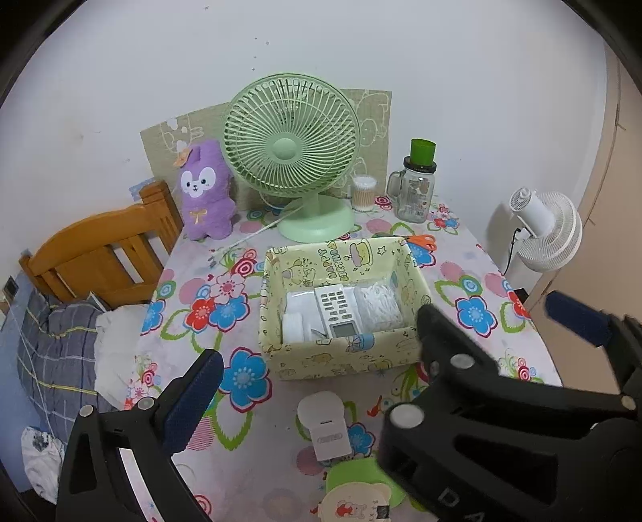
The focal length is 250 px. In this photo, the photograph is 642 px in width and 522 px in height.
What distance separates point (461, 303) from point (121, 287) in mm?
1020

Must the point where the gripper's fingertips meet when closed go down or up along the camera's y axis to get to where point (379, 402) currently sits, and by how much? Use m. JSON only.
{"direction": "down", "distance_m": 0.118}

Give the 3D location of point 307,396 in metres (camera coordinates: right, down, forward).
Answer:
(-0.021, 0.146, 0.289)

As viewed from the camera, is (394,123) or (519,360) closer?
(519,360)

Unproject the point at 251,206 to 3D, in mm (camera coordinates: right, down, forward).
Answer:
(-186, -191, 597)

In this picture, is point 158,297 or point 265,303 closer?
point 265,303

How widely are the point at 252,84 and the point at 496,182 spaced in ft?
2.524

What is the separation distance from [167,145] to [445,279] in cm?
67.2

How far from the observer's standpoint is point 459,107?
1.472 ft

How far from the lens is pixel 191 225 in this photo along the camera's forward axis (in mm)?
491

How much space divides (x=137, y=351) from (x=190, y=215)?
1.011 feet

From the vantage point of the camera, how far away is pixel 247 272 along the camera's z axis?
1.461 ft

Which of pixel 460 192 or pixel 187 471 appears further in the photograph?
pixel 460 192

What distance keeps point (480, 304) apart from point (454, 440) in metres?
0.403

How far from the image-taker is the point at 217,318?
37.7cm

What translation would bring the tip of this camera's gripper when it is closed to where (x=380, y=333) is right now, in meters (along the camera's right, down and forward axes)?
(0.056, 0.017, 0.107)

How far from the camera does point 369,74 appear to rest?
39.3cm

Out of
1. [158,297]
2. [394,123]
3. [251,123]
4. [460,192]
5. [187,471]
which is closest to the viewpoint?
[187,471]

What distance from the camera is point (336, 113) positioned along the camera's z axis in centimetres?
28.4

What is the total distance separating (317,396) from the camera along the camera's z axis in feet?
0.900

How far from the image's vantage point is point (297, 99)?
0.854 ft

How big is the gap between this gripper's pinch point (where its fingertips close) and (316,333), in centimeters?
21.6

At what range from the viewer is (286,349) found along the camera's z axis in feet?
0.749

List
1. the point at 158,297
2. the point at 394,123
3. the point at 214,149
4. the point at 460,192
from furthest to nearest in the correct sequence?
1. the point at 460,192
2. the point at 394,123
3. the point at 214,149
4. the point at 158,297

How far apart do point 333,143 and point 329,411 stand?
35.0 cm

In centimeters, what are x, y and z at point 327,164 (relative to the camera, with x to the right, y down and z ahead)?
(0.5, -17.4, 34.0)

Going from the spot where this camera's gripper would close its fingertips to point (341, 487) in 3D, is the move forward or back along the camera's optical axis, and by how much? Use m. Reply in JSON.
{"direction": "forward", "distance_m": 0.064}
